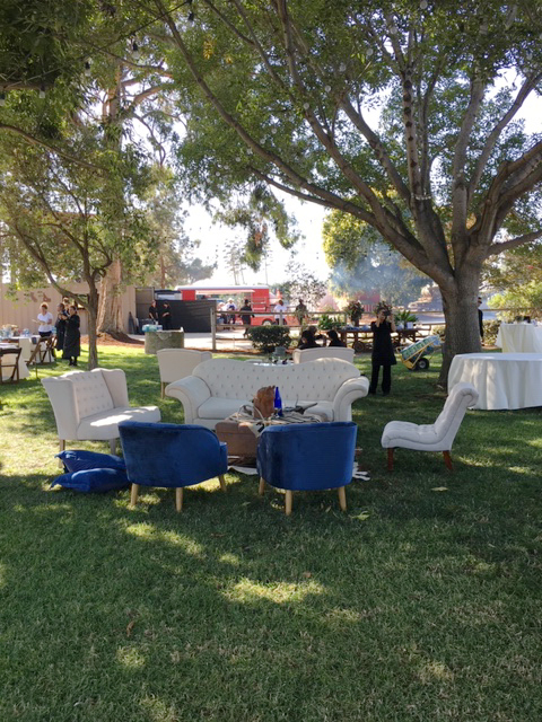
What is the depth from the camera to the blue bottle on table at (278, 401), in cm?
555.1
